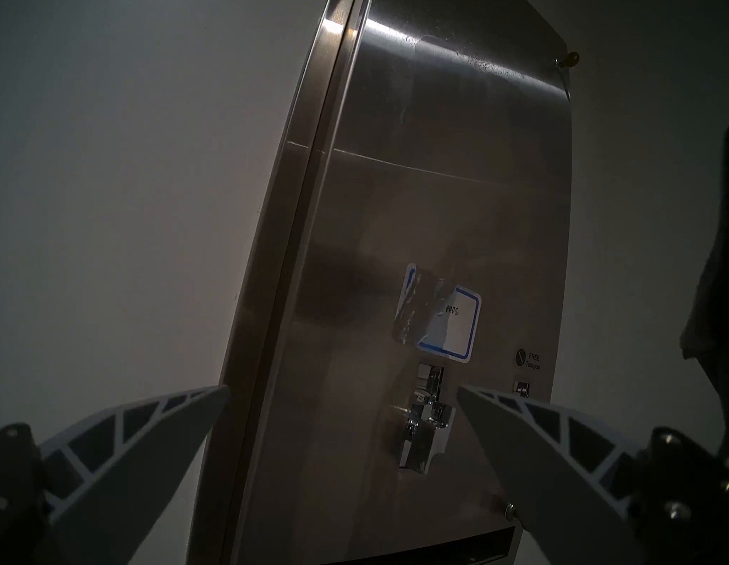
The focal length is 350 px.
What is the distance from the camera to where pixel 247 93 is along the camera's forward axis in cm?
24.6

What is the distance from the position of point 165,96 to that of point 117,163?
59 millimetres

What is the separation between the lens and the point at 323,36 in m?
0.278

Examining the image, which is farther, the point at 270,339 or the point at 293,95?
the point at 293,95

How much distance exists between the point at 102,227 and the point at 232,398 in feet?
0.459

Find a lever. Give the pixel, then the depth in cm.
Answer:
(425, 430), 24.8 cm

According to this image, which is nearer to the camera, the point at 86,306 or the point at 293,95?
the point at 86,306

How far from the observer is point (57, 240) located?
176mm

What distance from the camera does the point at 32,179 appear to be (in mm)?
168

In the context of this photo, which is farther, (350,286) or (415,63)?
(415,63)

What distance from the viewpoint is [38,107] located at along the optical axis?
169 mm

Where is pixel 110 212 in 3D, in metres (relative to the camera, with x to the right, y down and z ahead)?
(-0.158, -0.045, 0.194)

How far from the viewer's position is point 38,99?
0.552 feet

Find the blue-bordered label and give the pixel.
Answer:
(449, 322)

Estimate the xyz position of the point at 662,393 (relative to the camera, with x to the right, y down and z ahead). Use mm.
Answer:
(460, 165, 466)

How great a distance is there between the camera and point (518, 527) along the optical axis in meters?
0.321

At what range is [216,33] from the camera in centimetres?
23.4

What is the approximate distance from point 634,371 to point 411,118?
537 millimetres

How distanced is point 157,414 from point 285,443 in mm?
136
